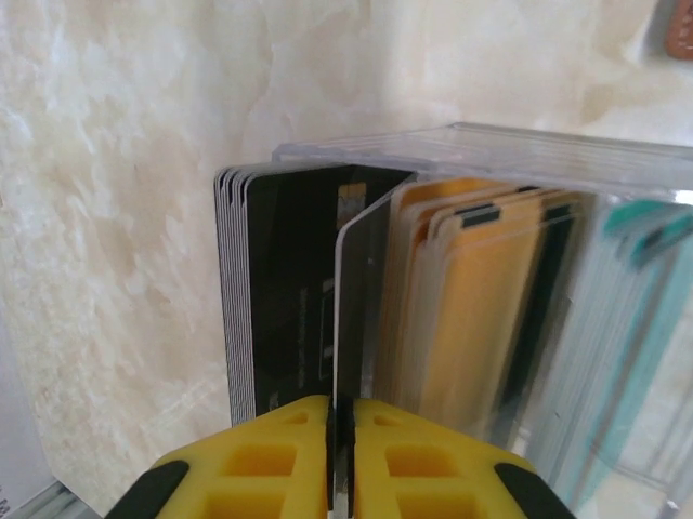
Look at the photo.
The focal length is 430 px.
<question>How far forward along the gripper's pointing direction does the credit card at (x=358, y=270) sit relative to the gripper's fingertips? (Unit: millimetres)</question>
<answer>5 millimetres</answer>
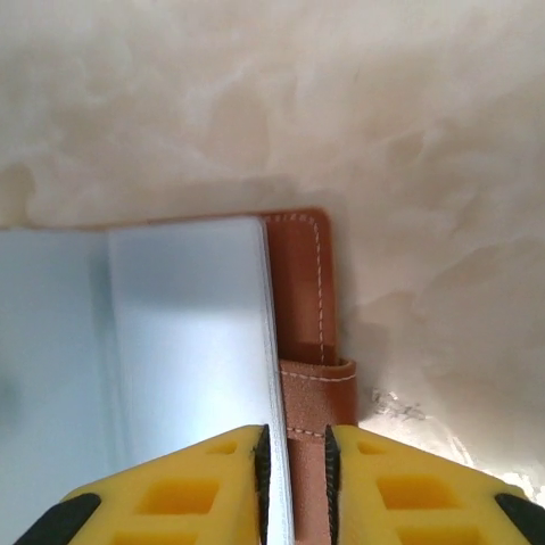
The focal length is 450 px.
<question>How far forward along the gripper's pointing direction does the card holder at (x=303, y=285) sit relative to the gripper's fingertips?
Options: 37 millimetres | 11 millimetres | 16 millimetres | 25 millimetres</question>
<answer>37 millimetres</answer>
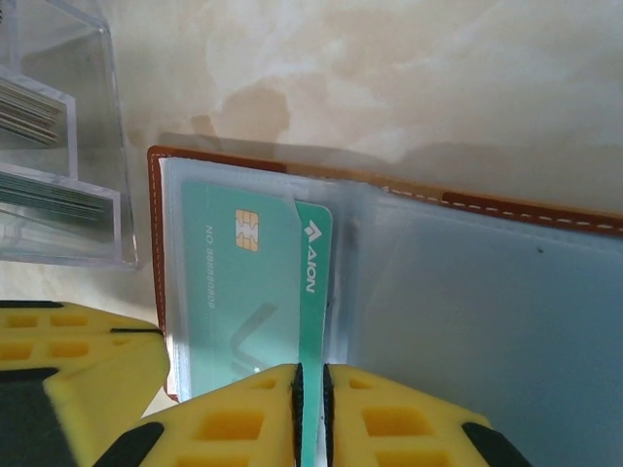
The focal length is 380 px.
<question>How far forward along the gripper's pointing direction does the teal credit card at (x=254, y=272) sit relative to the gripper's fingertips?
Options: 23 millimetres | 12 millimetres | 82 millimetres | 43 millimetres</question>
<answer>23 millimetres</answer>
